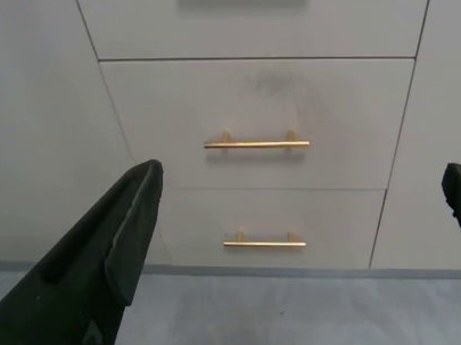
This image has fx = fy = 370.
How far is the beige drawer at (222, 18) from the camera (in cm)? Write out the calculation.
Actual size ≈ 41.9 cm
Edges: (85, 18), (422, 18)
Apparent size = 422 - 85 = 337 px
Distance from the camera = focal length * actual size / apparent size = 370 * 41.9 / 337 = 46.0 cm
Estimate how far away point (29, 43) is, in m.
0.485
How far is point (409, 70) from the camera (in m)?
0.507
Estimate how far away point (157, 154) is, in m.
0.609
